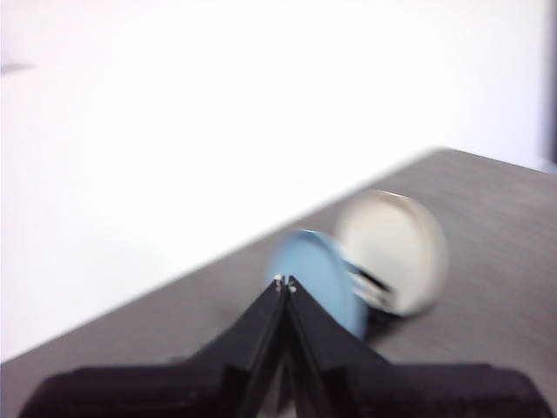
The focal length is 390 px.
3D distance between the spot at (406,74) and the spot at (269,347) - 109 centimeters
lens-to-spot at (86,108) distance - 68 centimeters
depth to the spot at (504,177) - 99 centimeters
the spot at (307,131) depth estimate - 95 centimeters
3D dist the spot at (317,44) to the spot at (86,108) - 50 centimeters
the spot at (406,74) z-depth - 106 centimeters
